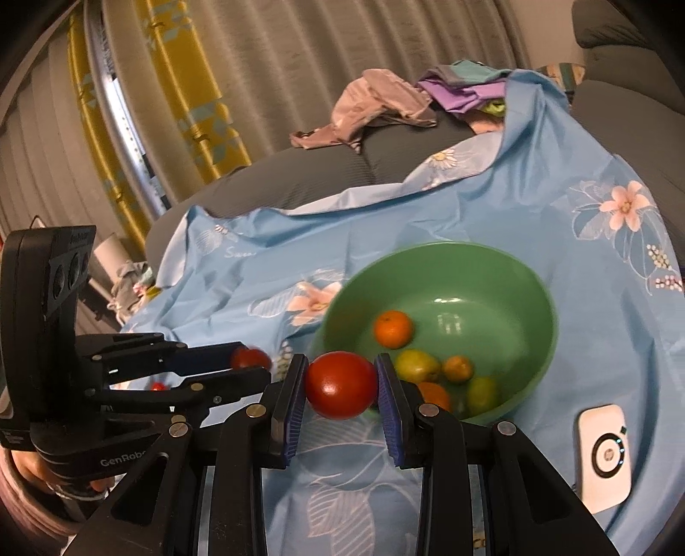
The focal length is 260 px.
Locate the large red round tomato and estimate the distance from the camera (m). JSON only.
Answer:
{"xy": [341, 385], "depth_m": 0.099}

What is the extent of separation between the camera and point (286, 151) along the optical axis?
0.638 m

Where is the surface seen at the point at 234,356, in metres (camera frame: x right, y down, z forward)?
(-0.069, 0.041, 0.158)

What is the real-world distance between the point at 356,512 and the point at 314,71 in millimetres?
1166

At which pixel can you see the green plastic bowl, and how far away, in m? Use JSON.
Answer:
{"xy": [527, 282], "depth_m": 0.200}

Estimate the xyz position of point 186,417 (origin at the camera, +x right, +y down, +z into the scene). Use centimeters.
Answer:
(-6.9, 5.5, 9.3)

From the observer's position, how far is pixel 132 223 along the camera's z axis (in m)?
0.991

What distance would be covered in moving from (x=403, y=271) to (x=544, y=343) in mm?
170

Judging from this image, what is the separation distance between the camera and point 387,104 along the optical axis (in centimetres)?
46.5

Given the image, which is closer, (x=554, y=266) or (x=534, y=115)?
(x=554, y=266)

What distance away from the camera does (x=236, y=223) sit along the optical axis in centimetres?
58.6

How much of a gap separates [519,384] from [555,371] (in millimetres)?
60

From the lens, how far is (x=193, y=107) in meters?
0.748

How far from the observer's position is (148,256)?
71.2cm

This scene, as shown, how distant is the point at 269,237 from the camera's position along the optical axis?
615mm

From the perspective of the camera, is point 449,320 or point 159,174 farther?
point 159,174

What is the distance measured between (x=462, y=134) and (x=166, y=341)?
0.659 meters

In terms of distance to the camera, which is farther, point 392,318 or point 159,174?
point 159,174

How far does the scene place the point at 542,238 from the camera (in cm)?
34.0
